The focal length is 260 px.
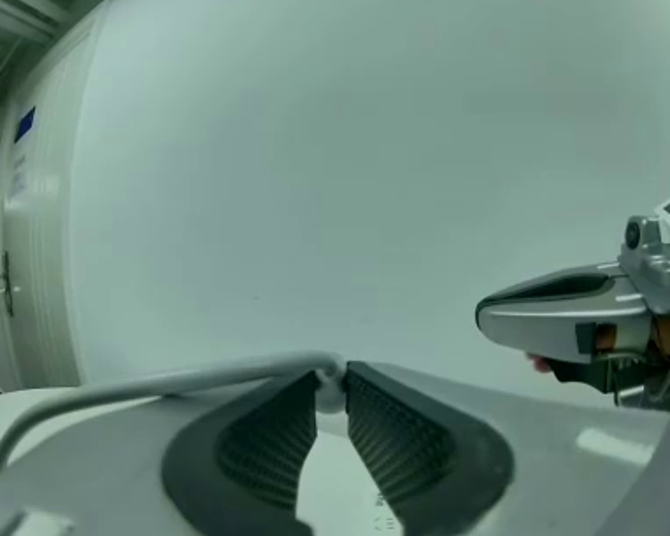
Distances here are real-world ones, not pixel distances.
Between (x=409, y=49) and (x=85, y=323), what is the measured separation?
105.8 cm

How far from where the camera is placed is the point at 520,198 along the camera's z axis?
14.40 inches

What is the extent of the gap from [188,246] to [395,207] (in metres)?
0.410

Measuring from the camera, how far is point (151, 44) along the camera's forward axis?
47.2cm

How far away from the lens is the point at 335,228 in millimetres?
432

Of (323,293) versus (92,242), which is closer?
(323,293)

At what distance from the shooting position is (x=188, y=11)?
1.444ft

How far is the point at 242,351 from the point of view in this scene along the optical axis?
49.7 centimetres

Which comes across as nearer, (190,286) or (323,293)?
(323,293)

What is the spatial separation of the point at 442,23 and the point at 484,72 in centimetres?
12.7

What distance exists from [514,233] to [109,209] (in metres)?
0.883

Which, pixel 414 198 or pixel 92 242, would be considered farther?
pixel 92 242

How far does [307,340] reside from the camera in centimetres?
46.6

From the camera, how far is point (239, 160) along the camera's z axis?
1.487 ft

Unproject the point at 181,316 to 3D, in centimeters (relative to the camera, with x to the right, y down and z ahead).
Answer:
(-32.5, 11.0, 52.0)

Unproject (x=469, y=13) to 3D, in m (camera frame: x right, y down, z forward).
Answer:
(0.260, -0.467, 0.330)

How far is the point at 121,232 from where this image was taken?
53.6cm

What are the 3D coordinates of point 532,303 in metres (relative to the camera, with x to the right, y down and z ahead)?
(0.119, 0.025, 0.142)

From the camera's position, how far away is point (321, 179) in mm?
427

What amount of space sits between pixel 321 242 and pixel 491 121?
13.83 inches

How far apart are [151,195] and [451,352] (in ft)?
2.225
